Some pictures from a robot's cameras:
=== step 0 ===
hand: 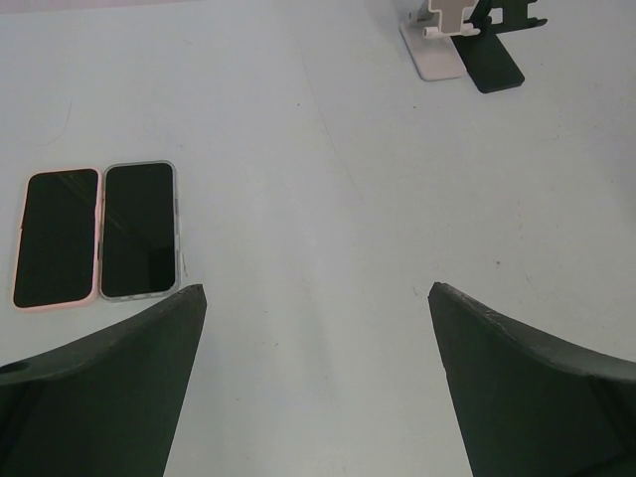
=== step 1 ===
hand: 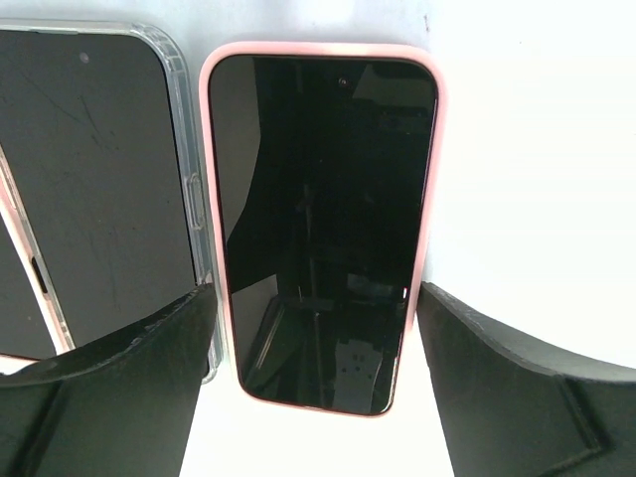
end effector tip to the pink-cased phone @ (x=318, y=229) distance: 3 cm
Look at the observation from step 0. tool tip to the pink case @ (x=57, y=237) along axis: 17 cm
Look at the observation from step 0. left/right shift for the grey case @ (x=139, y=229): left by 18 cm
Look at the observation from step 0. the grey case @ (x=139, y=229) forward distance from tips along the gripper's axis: 18 cm
